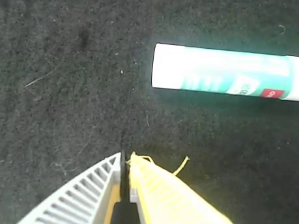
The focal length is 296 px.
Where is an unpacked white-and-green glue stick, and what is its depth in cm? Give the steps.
Pixel: (243, 73)
Endpoints: (245, 95), (249, 53)
Size in the image = √((249 - 245)² + (95 - 53)²) = 42 px
Physical size ≈ 1.7 cm
Distance = focal length × physical size / size in the image = 296 × 1.7 / 42 = 12.0 cm
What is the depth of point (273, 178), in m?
0.130
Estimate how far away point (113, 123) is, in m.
0.131
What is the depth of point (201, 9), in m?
0.142
